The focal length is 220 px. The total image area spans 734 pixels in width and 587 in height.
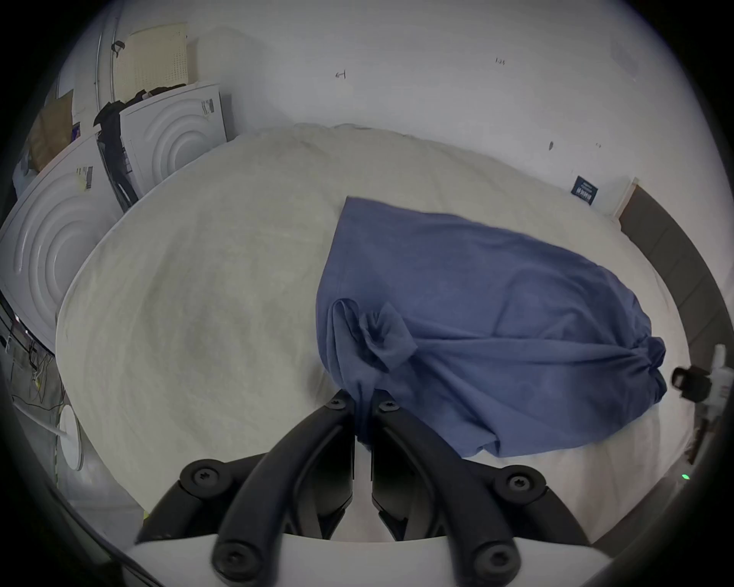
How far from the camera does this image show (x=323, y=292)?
20.9 centimetres

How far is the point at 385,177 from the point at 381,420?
1.355 feet

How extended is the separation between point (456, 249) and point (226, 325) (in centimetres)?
27.5

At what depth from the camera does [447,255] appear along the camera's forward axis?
0.252m

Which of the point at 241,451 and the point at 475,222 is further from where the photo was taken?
the point at 475,222

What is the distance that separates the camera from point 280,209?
11.48 inches

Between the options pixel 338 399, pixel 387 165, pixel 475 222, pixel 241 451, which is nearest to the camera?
pixel 338 399

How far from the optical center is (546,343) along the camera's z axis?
18.0cm

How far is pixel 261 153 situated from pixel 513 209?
0.646 metres

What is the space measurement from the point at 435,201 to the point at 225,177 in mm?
447

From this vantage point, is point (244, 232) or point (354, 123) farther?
point (354, 123)

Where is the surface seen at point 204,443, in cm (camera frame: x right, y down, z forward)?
(-13.1, 12.0, 11.5)

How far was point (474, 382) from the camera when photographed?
0.163 meters

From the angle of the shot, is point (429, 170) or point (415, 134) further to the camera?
point (415, 134)

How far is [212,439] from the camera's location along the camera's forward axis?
0.119 metres

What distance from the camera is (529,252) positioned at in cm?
26.9

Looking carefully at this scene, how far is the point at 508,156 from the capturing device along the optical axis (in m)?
0.728

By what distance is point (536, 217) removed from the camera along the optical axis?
1.233 ft

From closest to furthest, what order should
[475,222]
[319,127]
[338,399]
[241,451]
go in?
[338,399] → [241,451] → [475,222] → [319,127]

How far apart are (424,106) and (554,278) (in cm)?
87.9

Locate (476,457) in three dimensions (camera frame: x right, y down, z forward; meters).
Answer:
(0.092, 0.138, 0.135)

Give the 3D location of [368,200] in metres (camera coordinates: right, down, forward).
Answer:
(0.001, -0.144, 0.313)

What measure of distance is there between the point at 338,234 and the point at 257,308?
0.130 metres
